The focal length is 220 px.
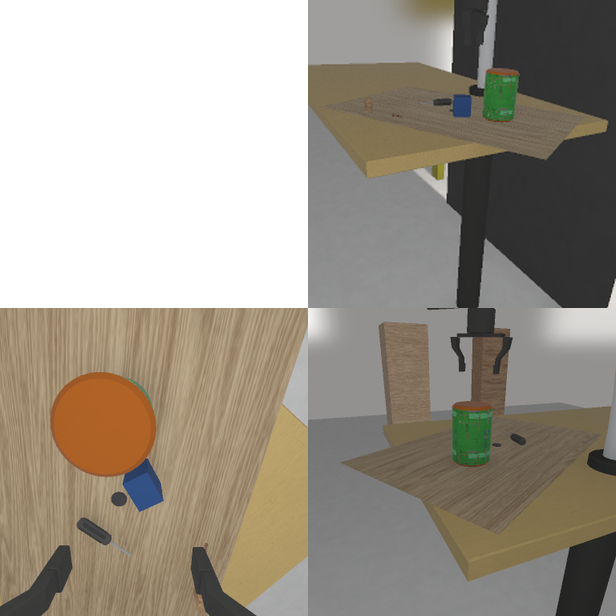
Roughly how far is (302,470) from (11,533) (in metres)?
0.403

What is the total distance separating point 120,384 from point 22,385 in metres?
0.163

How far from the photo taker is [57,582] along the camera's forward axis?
0.356 ft

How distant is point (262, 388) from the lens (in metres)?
0.250

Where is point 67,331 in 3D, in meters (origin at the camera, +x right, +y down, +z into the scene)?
(-0.090, -0.135, 0.224)

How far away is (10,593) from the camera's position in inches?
13.49

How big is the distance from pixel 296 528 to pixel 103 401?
32.4 centimetres

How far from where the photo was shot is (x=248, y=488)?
0.293 m

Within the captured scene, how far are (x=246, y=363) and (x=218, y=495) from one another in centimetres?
16.4

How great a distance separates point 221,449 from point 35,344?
0.239 metres

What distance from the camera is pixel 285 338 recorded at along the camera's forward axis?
234mm

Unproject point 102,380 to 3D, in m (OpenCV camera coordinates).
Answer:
(-0.033, -0.052, 0.139)

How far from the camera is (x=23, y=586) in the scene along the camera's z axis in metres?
0.338

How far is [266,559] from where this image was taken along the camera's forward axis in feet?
1.099

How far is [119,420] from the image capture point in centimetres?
14.8

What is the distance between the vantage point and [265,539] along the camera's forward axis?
1.057 feet

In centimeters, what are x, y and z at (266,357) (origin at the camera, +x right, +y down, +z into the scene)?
(12.2, -11.4, 23.9)
